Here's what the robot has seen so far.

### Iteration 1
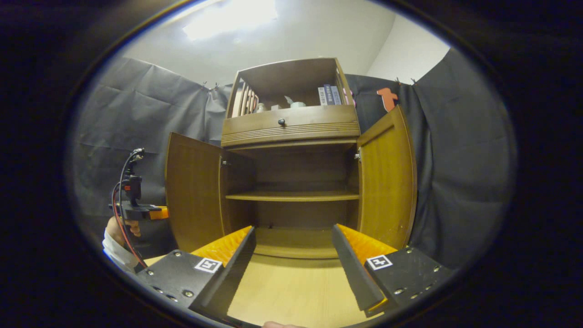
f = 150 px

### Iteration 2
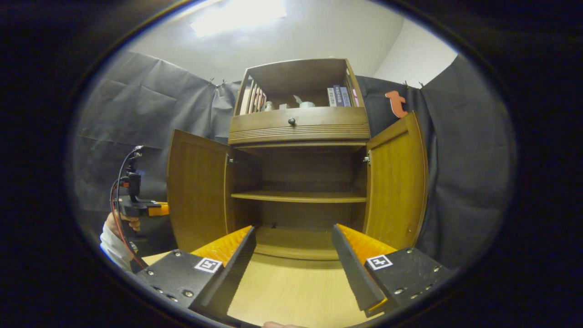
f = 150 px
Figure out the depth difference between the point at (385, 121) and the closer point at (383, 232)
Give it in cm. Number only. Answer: 69.2
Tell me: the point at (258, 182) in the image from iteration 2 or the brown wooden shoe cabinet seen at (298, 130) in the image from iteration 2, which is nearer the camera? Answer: brown wooden shoe cabinet seen at (298, 130) in the image from iteration 2
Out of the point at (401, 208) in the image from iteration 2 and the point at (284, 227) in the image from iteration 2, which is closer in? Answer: point at (401, 208) in the image from iteration 2
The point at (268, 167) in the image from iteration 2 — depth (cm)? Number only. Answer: 102.4
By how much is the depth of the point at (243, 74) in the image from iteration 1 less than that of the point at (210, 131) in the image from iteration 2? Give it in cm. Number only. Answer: 22.8
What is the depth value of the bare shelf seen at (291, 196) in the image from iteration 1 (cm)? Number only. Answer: 67.3
